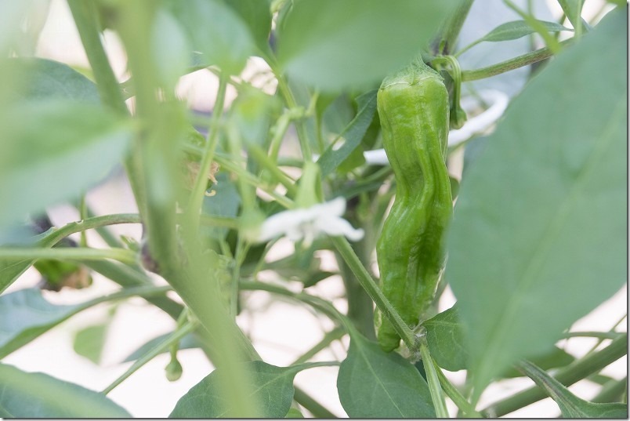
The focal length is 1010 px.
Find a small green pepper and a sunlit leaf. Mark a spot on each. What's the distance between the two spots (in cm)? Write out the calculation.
Small green pepper: at (415, 193), depth ≈ 29.3 cm
Sunlit leaf: at (381, 384), depth ≈ 26.8 cm
Offset in the image plane ≈ 5.2 cm
Depth offset = 29.3 - 26.8 = 2.5 cm
Straight-line distance = √(offset in the image plane² + depth offset²) = √(5.2² + 2.5²) = 5.8 cm
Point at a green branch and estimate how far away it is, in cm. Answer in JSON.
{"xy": [562, 377], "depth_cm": 31.3}
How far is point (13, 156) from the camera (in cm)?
17.1
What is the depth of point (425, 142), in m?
0.278
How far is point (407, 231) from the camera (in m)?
0.293
